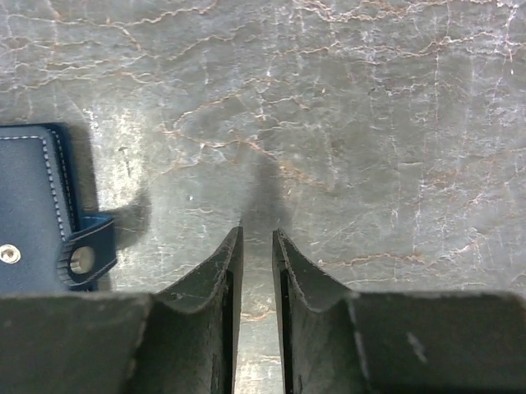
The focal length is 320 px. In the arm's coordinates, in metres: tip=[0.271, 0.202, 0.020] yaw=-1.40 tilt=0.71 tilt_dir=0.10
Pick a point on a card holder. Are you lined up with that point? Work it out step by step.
Card holder: at (57, 248)
Spot straight below the gripper: (255, 230)
Gap right in the picture ~ -0.086 m
Gap up in the picture ~ -0.001 m
Picture right, in the arm's axes = (cos(yaw), sin(yaw)) = (cos(-1.40), sin(-1.40)) = (0.170, -0.985)
Picture up, in the arm's axes = (-sin(yaw), cos(yaw)) = (0.985, 0.170)
Move = gap right * picture right + gap up * picture up = -0.086 * (0.170, -0.985) + (-0.001) * (0.985, 0.170) = (-0.016, 0.085) m
New position = tip + move = (0.271, 0.202) + (-0.016, 0.085) = (0.255, 0.287) m
Length of the move = sqrt((-0.016)**2 + 0.085**2) = 0.086 m
Lined up (within 0.02 m)? 0.086 >= 0.02, so no
